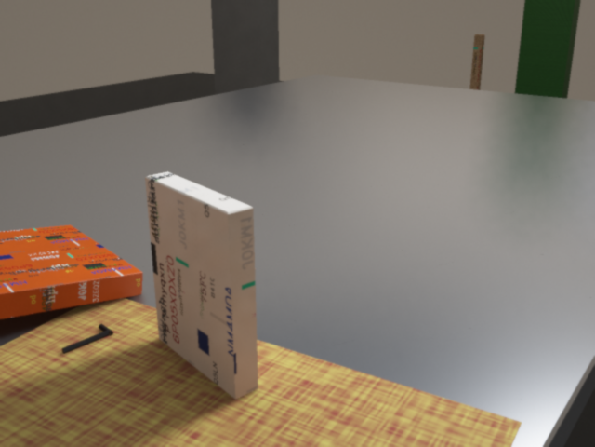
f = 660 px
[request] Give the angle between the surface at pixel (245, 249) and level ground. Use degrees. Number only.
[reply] 90
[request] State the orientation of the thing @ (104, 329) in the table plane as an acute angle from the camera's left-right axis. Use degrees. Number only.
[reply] 45
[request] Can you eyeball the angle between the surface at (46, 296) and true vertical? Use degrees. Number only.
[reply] 0
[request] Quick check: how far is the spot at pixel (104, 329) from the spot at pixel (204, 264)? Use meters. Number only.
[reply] 0.12
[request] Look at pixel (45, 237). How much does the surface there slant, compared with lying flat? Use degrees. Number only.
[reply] 8
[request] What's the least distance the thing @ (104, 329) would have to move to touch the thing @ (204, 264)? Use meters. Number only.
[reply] 0.03
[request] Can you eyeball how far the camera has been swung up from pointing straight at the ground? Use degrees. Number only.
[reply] 70
